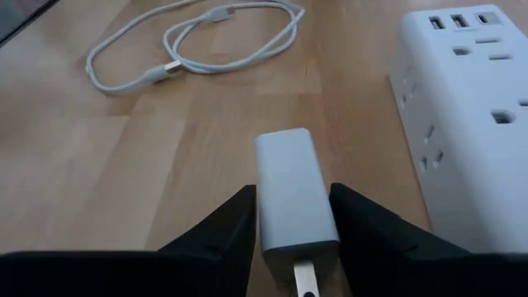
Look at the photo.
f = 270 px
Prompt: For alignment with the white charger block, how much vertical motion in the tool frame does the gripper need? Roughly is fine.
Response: Up: 1 centimetre

